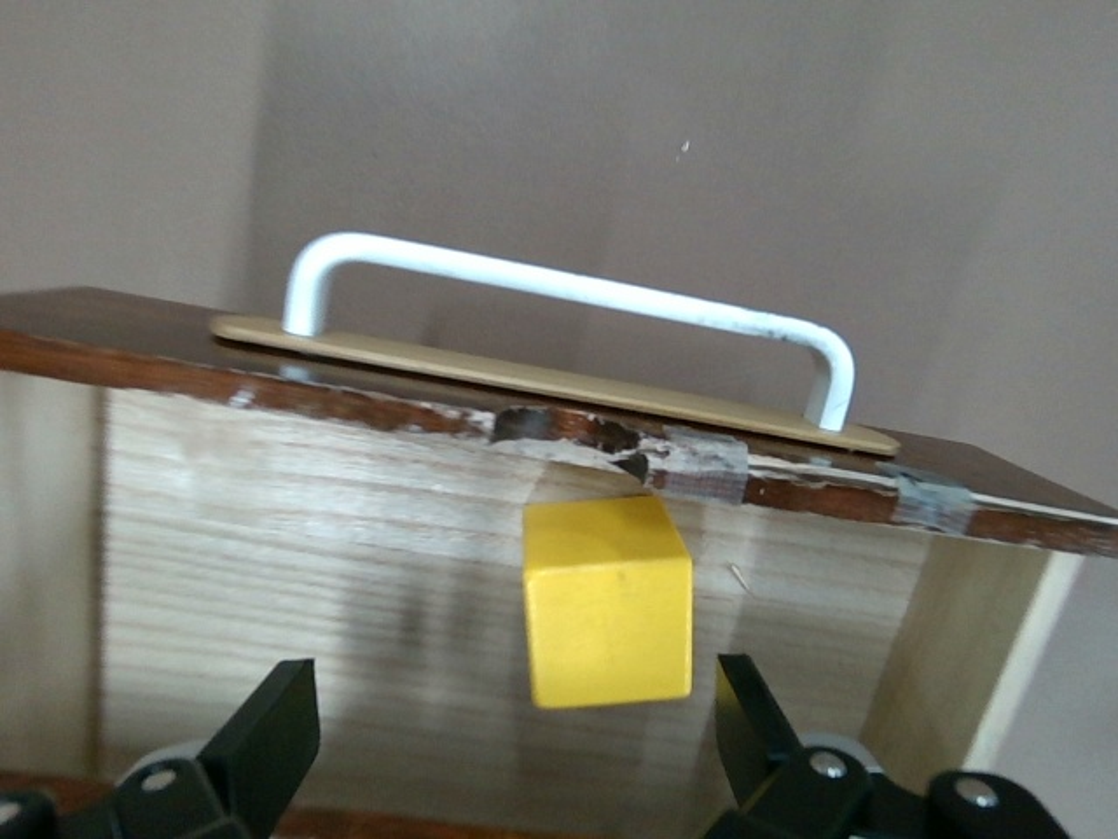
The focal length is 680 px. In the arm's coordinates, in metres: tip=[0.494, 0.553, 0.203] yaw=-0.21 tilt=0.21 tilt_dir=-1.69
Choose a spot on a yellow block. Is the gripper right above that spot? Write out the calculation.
Yellow block: pixel (607, 596)
Spot straight below the gripper: (521, 605)
Error right in the image ≈ 0.023 m
Error up in the image ≈ 0.003 m
Image right, in the arm's axes = (cos(yaw), sin(yaw)) = (cos(-0.21), sin(-0.21)) = (0.978, -0.208)
Image up, in the arm's axes = (-sin(yaw), cos(yaw)) = (0.208, 0.978)
Move = error right × image right + error up × image up = 0.023 × (0.978, -0.208) + 0.003 × (0.208, 0.978) = (0.023, -0.002) m
New position = tip + move = (0.494, 0.553) + (0.023, -0.002) = (0.517, 0.551) m
Distance to move = √(0.023² + (-0.002)²) = 0.023 m
Lined up (within 0.02 m)? 0.023 ≥ 0.02, so no
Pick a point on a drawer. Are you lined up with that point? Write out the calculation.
Drawer: pixel (351, 579)
Spot straight below the gripper: (521, 605)
Error right in the image ≈ -0.065 m
Error up in the image ≈ -0.023 m (measured parallel to the ground, though from here the point appears above the landing spot)
Image right, in the arm's axes = (cos(yaw), sin(yaw)) = (cos(-0.21), sin(-0.21)) = (0.978, -0.208)
Image up, in the arm's axes = (-sin(yaw), cos(yaw)) = (0.208, 0.978)
Move = error right × image right + error up × image up = -0.065 × (0.978, -0.208) + (-0.023) × (0.208, 0.978) = (-0.068, -0.009) m
New position = tip + move = (0.494, 0.553) + (-0.068, -0.009) = (0.426, 0.544) m
Distance to move = √((-0.068)² + (-0.009)²) = 0.069 m
Lined up (within 0.02 m)? 0.069 ≥ 0.02, so no
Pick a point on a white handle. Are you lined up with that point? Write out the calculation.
White handle: pixel (580, 291)
Spot straight below the gripper: (521, 605)
Error right in the image ≈ 0.017 m
Error up in the image ≈ 0.083 m
Image right, in the arm's axes = (cos(yaw), sin(yaw)) = (cos(-0.21), sin(-0.21)) = (0.978, -0.208)
Image up, in the arm's axes = (-sin(yaw), cos(yaw)) = (0.208, 0.978)
Move = error right × image right + error up × image up = 0.017 × (0.978, -0.208) + 0.083 × (0.208, 0.978) = (0.034, 0.078) m
New position = tip + move = (0.494, 0.553) + (0.034, 0.078) = (0.528, 0.631) m
Distance to move = √(0.034² + 0.078²) = 0.085 m
Lined up (within 0.02 m)? 0.085 ≥ 0.02, so no
